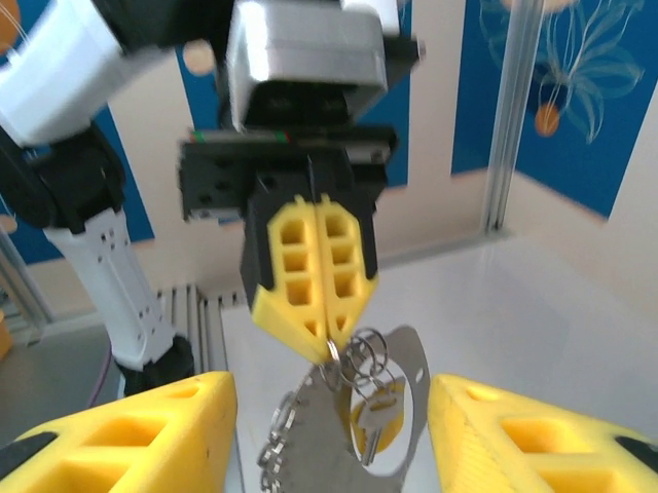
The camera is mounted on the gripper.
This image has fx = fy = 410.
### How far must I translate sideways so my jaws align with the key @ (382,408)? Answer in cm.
right by 2.4 centimetres

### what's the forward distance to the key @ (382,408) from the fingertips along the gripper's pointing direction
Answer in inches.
approx. 2.5 inches

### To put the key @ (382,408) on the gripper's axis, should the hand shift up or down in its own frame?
down

